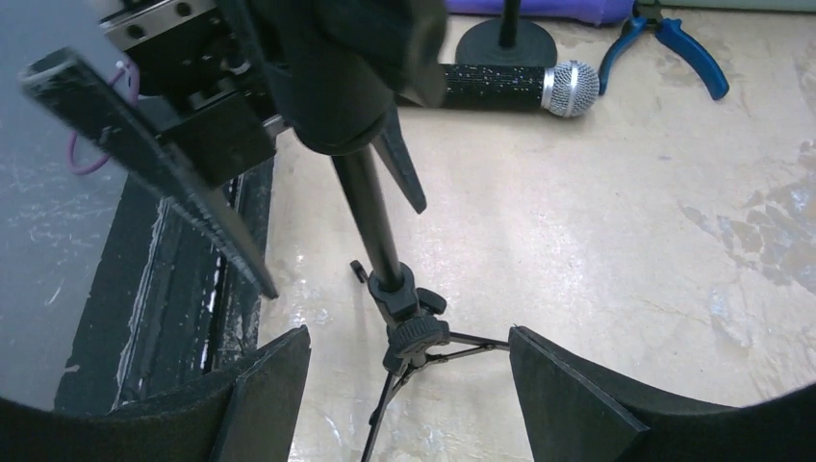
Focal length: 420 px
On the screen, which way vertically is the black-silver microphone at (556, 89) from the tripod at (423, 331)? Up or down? Up
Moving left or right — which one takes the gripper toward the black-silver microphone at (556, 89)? Right
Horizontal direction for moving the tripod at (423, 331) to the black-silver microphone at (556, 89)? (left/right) Right
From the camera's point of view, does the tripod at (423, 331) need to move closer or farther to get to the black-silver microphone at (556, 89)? Farther
